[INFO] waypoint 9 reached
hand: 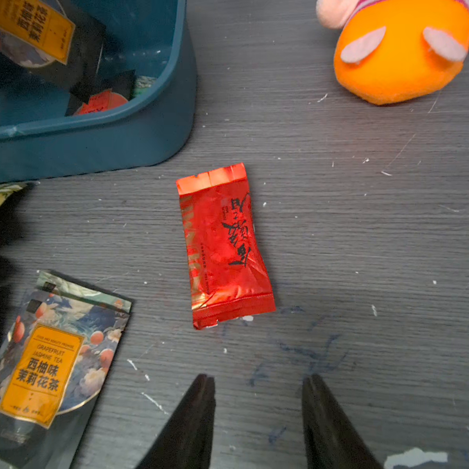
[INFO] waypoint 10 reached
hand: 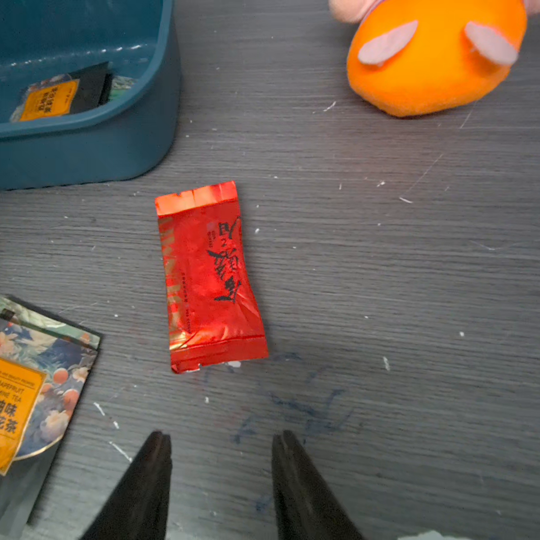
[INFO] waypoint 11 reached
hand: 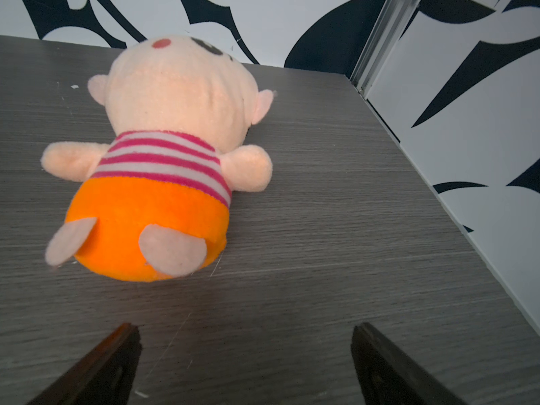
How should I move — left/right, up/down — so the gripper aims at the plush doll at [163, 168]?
Move the gripper 49 millimetres left and 49 millimetres up.

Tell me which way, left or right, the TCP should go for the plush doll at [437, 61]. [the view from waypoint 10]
Right!

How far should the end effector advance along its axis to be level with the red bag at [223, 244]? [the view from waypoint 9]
Close to 94 millimetres.

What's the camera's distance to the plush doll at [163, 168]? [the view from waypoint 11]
Roughly 123 millimetres from the viewpoint.

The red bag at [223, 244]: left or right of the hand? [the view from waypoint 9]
From what I can see, left.

